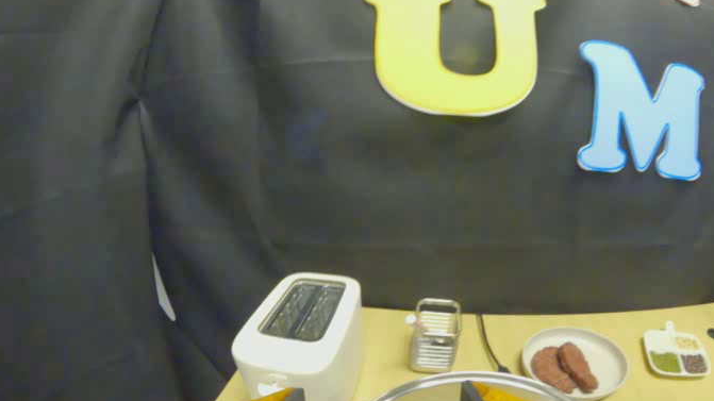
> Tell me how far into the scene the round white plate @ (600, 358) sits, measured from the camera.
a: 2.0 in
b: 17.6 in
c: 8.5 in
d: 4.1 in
b: 17.6 in
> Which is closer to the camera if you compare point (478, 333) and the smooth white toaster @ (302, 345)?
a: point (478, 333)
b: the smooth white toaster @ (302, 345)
b: the smooth white toaster @ (302, 345)
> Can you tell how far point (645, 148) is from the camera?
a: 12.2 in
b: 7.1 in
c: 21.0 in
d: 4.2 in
c: 21.0 in
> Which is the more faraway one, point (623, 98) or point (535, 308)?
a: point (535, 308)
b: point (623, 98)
a: point (535, 308)
